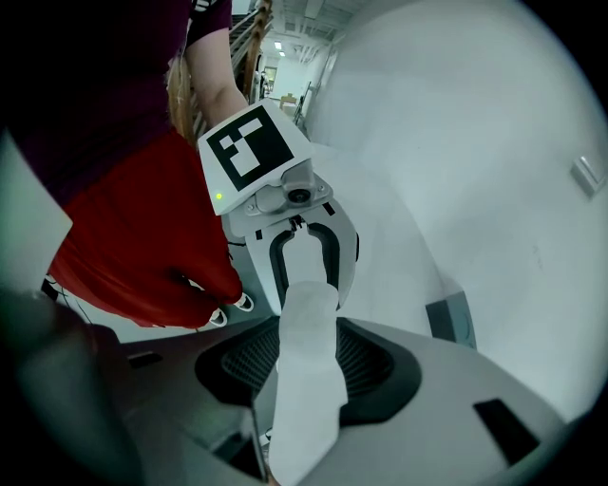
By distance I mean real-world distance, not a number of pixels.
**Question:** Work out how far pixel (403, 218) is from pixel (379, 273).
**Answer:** roughly 29.2cm

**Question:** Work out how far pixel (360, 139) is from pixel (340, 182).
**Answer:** roughly 67.3cm

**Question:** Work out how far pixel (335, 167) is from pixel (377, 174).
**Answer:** roughly 33.2cm

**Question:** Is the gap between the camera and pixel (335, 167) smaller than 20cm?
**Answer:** no

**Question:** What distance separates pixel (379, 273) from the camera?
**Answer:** roughly 31.8cm

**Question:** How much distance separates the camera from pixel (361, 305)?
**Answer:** roughly 26.7cm

